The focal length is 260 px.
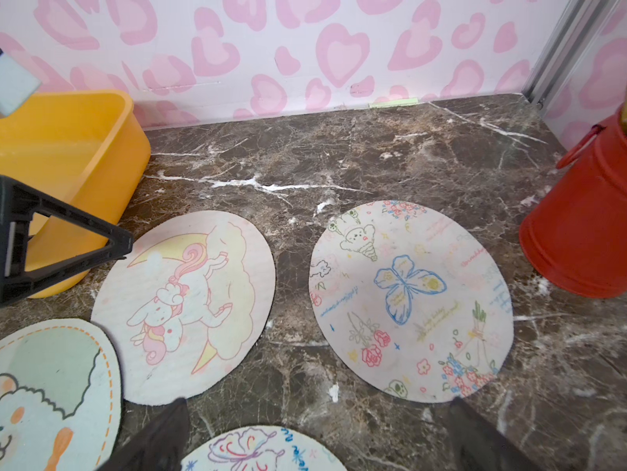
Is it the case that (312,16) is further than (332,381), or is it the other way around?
(312,16)

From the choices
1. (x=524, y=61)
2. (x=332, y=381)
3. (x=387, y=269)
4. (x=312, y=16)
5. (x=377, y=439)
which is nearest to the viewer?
(x=377, y=439)

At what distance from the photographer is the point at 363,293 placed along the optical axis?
242mm

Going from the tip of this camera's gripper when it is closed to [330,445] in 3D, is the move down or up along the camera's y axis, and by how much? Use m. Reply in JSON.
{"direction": "down", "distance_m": 0.088}

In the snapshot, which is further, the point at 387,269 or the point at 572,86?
the point at 572,86

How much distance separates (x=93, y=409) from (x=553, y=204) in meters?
0.407

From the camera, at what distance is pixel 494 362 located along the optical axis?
204 millimetres

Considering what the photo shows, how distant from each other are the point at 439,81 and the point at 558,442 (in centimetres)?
41.6

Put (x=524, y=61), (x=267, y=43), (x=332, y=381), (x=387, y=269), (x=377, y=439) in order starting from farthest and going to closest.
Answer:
(x=524, y=61) > (x=267, y=43) > (x=387, y=269) > (x=332, y=381) > (x=377, y=439)

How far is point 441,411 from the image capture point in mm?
192

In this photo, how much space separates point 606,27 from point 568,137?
120mm

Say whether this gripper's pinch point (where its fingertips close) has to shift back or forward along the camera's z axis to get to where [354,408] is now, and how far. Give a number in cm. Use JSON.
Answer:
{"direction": "forward", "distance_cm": 10.3}

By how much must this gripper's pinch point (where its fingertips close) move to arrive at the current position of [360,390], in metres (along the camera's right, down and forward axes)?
(0.031, 0.061, 0.109)

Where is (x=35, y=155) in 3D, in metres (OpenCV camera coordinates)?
(-0.406, -0.109, 0.384)

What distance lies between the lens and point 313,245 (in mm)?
276

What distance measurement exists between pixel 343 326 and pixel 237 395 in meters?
0.099

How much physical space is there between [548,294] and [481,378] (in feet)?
0.327

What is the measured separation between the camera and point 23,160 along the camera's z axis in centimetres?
38.0

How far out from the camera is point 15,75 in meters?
0.166

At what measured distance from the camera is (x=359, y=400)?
0.200 m

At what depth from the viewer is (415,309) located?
23.1 centimetres

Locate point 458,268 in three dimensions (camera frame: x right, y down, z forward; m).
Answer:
(0.136, 0.029, 0.246)

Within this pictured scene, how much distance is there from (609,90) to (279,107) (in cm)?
43.3

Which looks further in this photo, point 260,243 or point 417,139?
point 417,139

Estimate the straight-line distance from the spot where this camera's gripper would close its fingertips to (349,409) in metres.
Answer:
0.127

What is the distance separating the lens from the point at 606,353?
0.202 m

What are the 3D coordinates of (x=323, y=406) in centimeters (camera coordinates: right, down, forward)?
(0.8, 12.1, 20.0)
